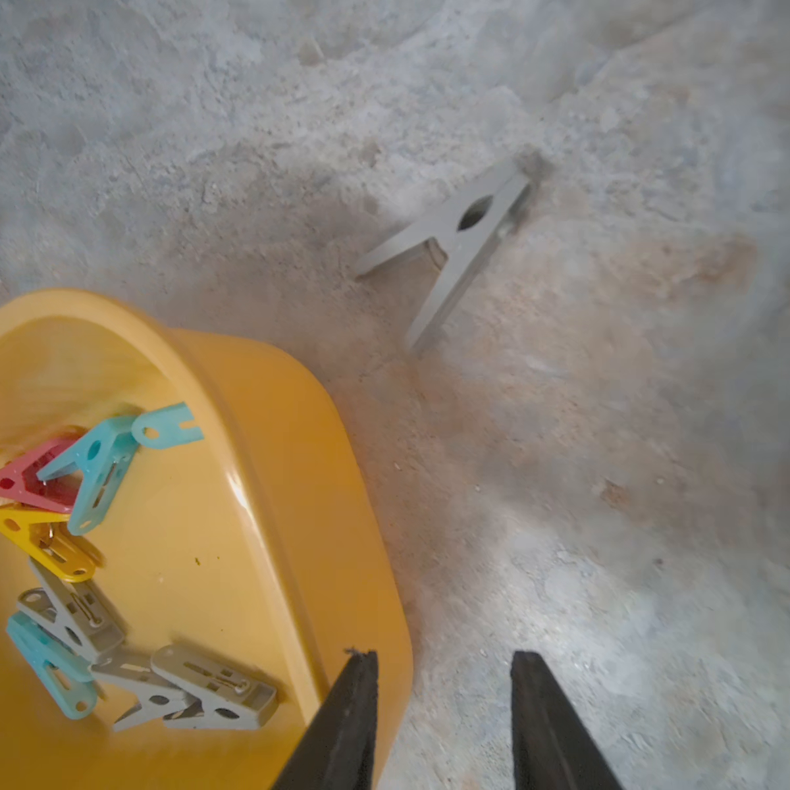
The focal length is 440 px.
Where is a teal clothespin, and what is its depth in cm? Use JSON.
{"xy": [43, 651], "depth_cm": 19.8}
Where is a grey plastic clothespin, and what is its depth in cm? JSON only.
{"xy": [236, 703], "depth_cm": 17.1}
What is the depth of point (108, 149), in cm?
17.6
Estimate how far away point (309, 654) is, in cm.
8.8
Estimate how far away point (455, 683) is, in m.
0.157
